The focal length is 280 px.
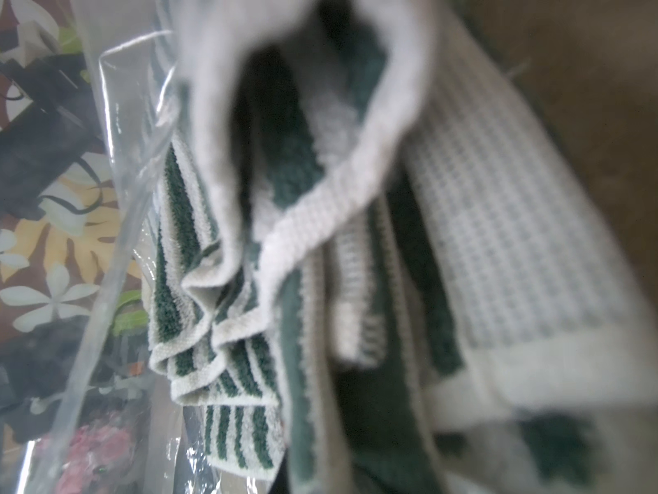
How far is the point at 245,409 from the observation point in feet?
0.41

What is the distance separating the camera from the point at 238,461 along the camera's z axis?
12.7cm

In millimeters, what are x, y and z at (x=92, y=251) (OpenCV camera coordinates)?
(-489, 8, 561)

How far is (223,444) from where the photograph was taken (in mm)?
132

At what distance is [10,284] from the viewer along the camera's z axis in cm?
50.2

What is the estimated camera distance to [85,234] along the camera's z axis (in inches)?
21.42

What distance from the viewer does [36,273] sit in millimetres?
519

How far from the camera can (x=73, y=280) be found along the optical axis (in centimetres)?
55.8

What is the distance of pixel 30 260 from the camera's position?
1.662 ft

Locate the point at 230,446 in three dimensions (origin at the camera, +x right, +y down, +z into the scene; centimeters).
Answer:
(-4.6, 8.7, 12.8)

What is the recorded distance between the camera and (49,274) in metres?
0.53

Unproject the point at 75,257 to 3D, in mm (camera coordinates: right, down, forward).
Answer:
(-513, 20, 547)
